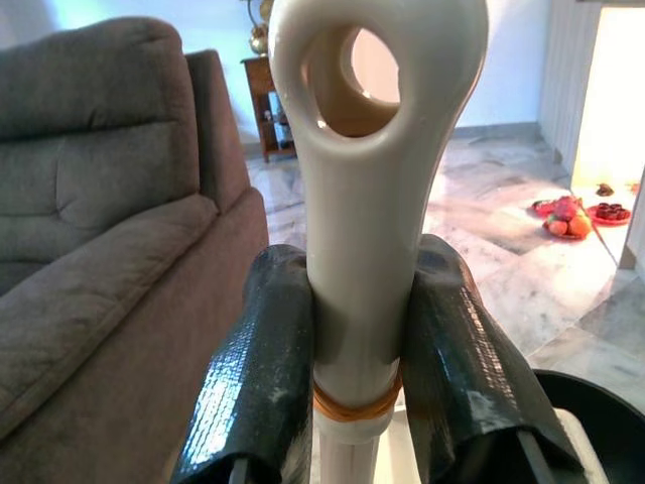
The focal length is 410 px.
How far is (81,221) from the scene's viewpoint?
96.1 centimetres

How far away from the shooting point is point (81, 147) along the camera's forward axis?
3.076ft

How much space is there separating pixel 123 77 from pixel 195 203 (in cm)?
30.5

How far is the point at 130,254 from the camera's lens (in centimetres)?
83.3

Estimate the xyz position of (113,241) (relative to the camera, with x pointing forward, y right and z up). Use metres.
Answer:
(0.851, -0.441, -0.001)

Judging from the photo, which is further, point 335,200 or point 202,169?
point 202,169

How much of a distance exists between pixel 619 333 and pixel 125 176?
1.324m

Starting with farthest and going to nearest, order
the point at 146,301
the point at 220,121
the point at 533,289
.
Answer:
1. the point at 533,289
2. the point at 220,121
3. the point at 146,301

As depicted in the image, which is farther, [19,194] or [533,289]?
[533,289]

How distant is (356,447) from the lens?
11.1 centimetres

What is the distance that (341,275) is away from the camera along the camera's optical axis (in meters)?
0.074

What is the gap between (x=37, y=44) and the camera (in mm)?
888

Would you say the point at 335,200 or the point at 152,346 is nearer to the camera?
the point at 335,200

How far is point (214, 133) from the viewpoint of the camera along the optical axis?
40.05 inches

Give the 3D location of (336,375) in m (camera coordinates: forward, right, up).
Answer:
(0.089, 0.002, -0.029)

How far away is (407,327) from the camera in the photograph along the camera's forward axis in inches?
3.26

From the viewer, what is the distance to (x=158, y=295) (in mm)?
845

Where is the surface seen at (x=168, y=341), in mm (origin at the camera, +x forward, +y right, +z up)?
(867, -332, -213)

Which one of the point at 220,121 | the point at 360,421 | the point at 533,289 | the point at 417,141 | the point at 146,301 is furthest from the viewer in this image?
the point at 533,289

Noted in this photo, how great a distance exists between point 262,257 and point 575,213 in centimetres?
172.6

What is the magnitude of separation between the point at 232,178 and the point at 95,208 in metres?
0.330

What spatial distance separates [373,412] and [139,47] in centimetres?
98.8

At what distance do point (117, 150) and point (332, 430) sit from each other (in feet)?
3.174
